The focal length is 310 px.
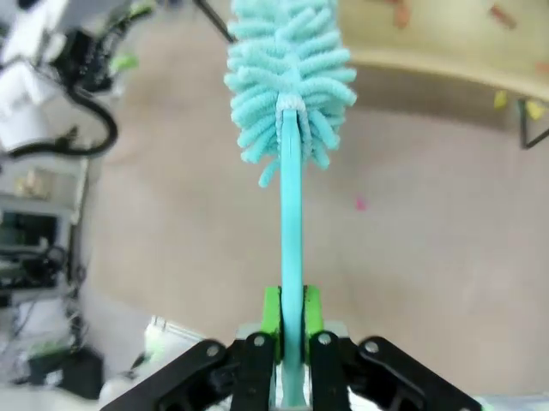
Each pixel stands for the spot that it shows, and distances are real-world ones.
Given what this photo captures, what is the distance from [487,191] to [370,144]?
0.640 ft

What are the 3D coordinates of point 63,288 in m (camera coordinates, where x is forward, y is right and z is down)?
(1.734, -1.442, 0.522)

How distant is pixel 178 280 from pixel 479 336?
0.511 m

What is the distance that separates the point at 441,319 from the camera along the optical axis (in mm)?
390

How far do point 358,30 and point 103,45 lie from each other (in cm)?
35.0

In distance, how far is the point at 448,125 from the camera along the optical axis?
403 mm

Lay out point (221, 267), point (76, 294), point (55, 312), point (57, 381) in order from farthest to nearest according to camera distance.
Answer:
point (76, 294), point (55, 312), point (57, 381), point (221, 267)

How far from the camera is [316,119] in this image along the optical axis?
0.479 feet

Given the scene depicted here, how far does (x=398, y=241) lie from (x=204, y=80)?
44.6 cm

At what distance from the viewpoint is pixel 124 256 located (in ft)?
1.889

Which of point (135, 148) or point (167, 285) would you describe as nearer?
point (167, 285)

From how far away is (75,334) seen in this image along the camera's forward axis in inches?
69.67

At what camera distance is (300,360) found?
0.402 feet

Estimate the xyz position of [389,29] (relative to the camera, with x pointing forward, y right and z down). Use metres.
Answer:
(0.281, 0.126, -0.202)

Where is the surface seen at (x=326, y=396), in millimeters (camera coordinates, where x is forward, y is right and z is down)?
(76, 15, 52)

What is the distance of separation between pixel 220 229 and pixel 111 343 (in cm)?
176.0

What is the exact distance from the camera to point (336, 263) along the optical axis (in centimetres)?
44.6

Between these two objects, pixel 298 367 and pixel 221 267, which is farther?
pixel 221 267

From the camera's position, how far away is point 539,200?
347mm

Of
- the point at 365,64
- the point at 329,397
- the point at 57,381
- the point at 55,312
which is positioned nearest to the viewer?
the point at 329,397

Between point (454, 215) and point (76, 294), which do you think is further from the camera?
point (76, 294)

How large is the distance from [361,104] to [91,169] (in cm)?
200.1

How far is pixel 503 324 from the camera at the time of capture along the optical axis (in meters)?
0.354
